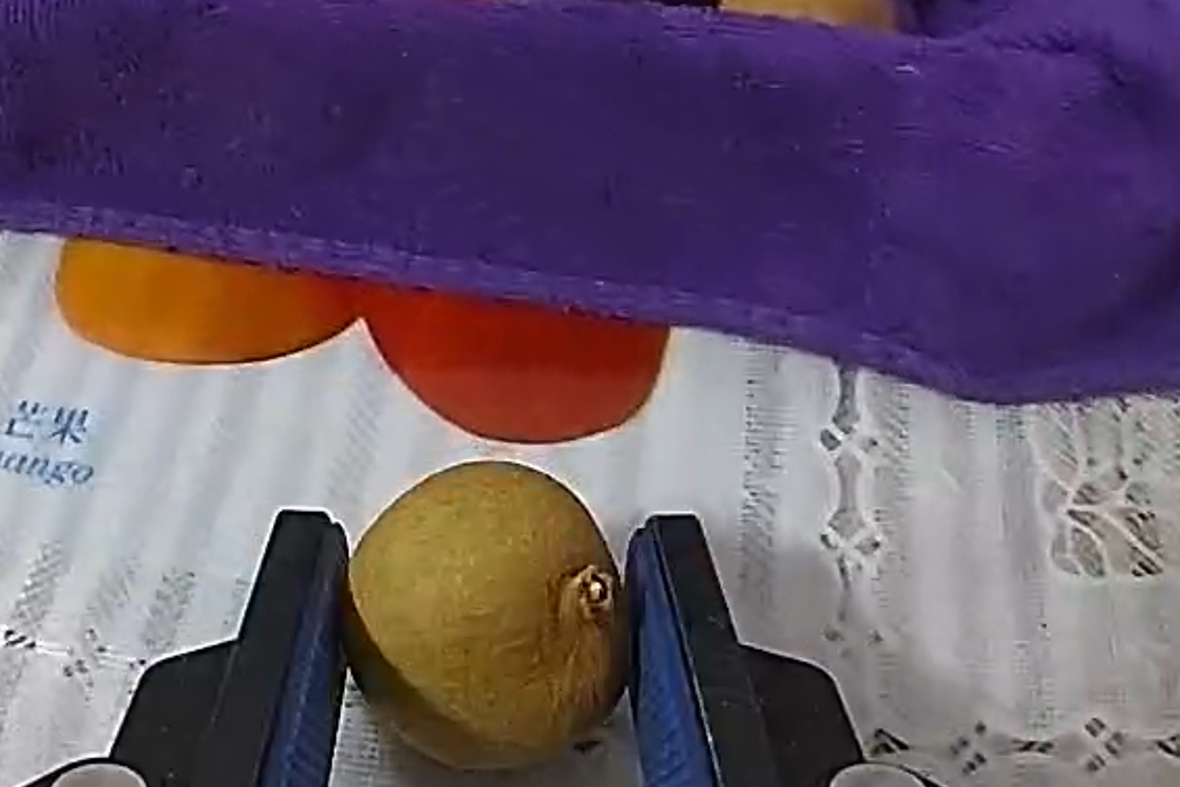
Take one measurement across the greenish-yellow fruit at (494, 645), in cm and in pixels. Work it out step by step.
True span ≈ 2.7 cm
Edges: (434, 475), (535, 761)
Span in pixels = √((535 - 434)² + (761 - 475)²) = 303 px
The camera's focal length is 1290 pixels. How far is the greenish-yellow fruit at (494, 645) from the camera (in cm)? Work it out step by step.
Depth = focal length × true span / span in pixels = 1290 × 2.7 / 303 = 11.5 cm
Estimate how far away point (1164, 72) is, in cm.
13.3
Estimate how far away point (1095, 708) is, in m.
0.121
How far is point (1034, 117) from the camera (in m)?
0.134
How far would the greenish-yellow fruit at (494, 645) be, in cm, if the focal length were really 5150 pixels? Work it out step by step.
Depth = focal length × true span / span in pixels = 5150 × 2.7 / 303 = 45.9 cm
